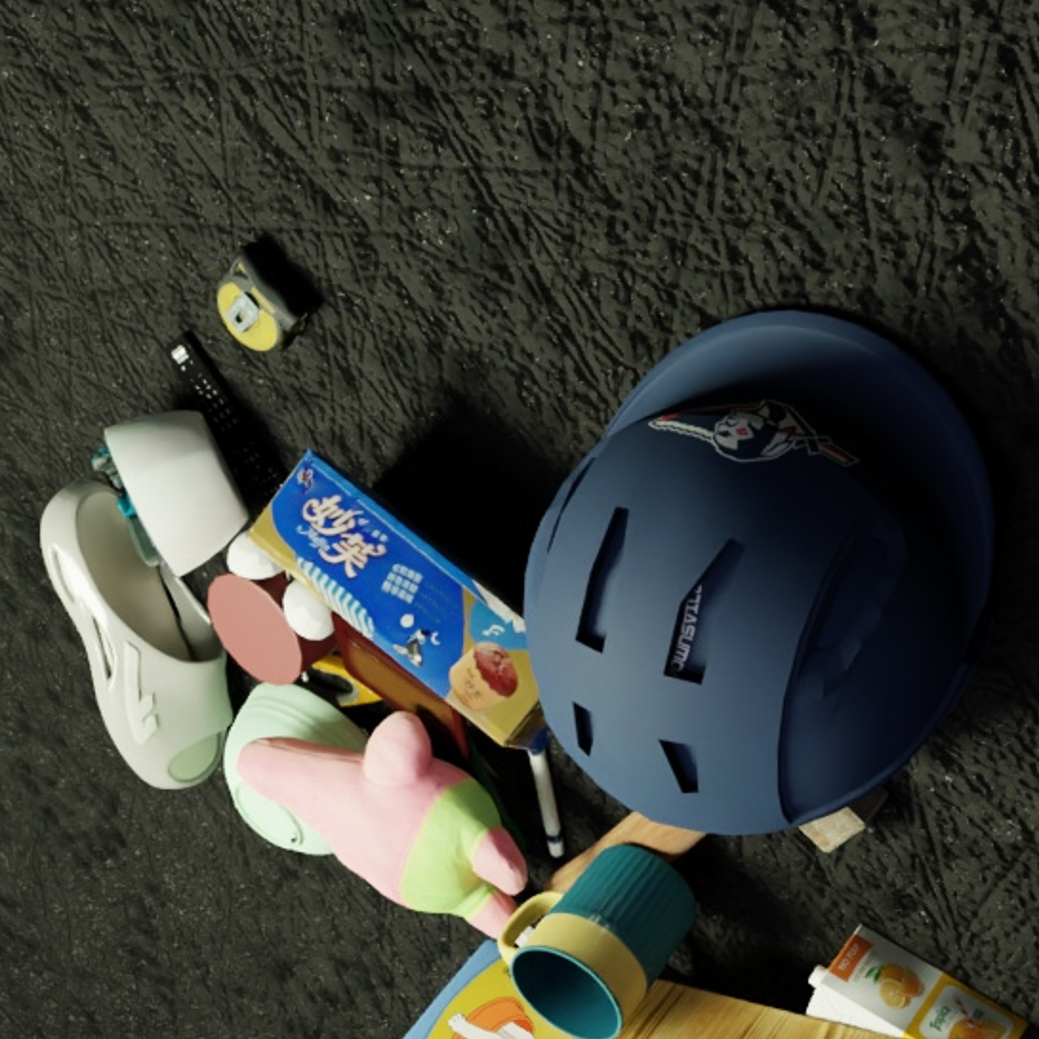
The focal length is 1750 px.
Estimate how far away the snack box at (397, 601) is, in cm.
108.3
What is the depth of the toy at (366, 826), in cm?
124.3
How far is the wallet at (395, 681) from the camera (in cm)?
119.6
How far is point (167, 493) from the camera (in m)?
1.18
